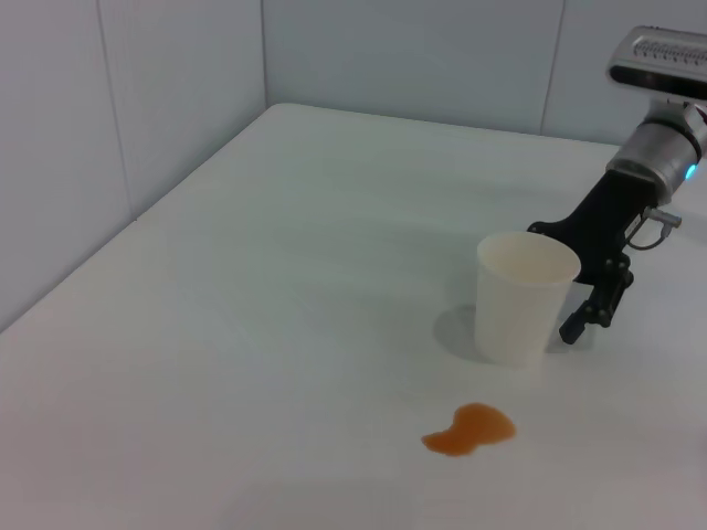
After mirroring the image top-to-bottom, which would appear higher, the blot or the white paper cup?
the blot
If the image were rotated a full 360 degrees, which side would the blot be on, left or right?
right
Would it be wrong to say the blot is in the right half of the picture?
no
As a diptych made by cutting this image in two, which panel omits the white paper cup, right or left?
left
